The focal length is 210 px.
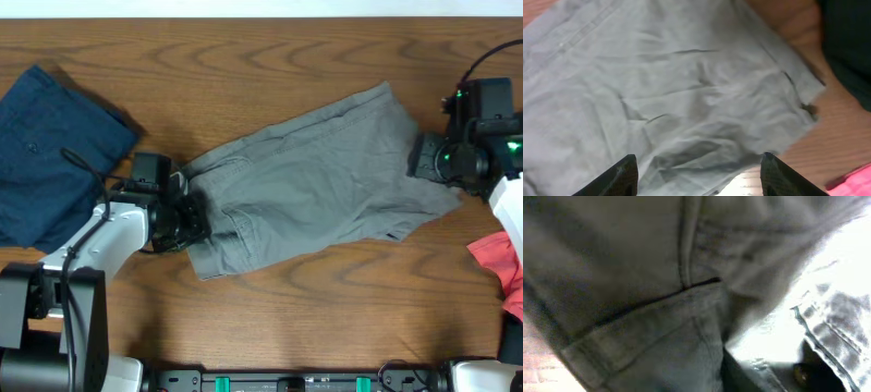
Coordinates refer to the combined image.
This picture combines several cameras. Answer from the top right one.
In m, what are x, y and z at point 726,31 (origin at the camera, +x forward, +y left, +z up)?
(0.240, -0.035, 0.078)

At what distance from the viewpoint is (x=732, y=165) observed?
251mm

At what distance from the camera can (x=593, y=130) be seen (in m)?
0.277

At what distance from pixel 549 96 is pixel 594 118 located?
74 millimetres

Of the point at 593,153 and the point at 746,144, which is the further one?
the point at 593,153

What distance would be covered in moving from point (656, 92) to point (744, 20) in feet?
0.447

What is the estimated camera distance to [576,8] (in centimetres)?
26.8

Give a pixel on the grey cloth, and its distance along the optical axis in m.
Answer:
(655,90), 0.259 m

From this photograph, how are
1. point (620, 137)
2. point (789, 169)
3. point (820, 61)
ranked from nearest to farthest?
point (789, 169) → point (820, 61) → point (620, 137)

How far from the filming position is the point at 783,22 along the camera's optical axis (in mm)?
230

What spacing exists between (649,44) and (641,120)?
9.5 cm

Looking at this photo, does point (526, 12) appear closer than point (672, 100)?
No

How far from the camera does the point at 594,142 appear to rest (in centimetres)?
27.7

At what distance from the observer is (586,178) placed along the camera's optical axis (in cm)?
28.3

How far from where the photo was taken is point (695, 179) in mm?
260

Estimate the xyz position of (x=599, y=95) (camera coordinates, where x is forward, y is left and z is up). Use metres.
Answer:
(0.271, 0.129, 0.003)

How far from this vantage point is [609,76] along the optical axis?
0.267 m

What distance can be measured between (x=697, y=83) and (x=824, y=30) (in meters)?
0.152
